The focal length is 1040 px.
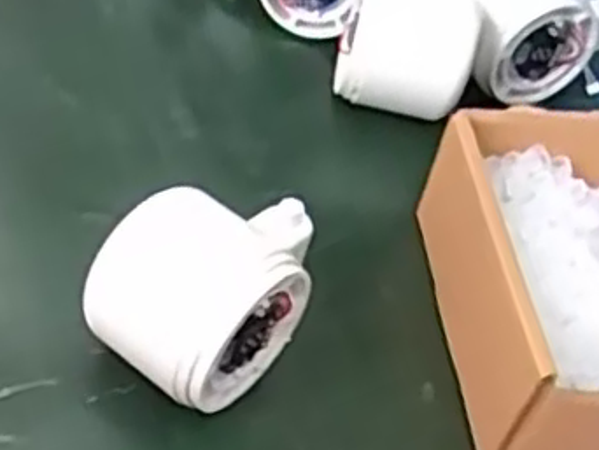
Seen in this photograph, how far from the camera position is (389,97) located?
0.467m

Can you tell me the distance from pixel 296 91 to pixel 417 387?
0.177 m

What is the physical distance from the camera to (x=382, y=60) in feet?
1.512

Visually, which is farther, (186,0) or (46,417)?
(186,0)

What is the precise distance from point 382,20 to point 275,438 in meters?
0.207

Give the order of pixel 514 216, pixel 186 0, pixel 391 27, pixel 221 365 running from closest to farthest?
pixel 221 365 → pixel 514 216 → pixel 391 27 → pixel 186 0

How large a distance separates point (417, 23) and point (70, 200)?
0.557 feet

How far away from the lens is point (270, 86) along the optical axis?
496mm

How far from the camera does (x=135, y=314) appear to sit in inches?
12.86

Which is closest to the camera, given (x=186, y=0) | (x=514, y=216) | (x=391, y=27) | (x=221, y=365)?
(x=221, y=365)

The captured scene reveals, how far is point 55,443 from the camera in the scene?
31.8 centimetres

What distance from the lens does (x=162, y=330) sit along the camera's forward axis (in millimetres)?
332

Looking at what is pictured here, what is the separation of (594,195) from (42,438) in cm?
23.7

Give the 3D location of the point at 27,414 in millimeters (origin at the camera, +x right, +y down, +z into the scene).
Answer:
(-86, 60, 322)

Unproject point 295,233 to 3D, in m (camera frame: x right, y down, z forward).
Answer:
(-0.002, 0.003, 0.363)

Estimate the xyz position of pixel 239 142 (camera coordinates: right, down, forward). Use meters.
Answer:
(-0.027, -0.037, 0.468)

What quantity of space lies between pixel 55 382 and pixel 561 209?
0.652 feet

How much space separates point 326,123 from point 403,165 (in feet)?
0.134

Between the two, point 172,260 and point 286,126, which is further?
point 286,126

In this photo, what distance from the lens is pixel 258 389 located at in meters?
0.349

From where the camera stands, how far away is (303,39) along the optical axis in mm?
521

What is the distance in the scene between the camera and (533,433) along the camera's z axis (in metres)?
0.330

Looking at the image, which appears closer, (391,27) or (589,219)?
(589,219)
